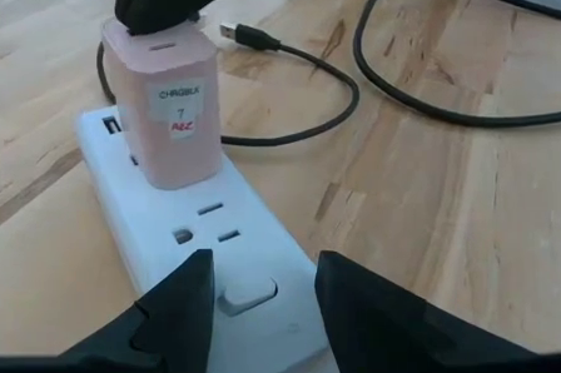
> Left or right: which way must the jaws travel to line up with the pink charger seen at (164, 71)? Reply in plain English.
The pink charger seen at (164, 71) lies to the gripper's left.
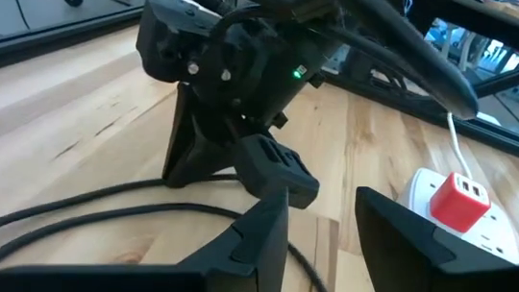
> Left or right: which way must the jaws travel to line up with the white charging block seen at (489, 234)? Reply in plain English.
The white charging block seen at (489, 234) lies to the gripper's right.
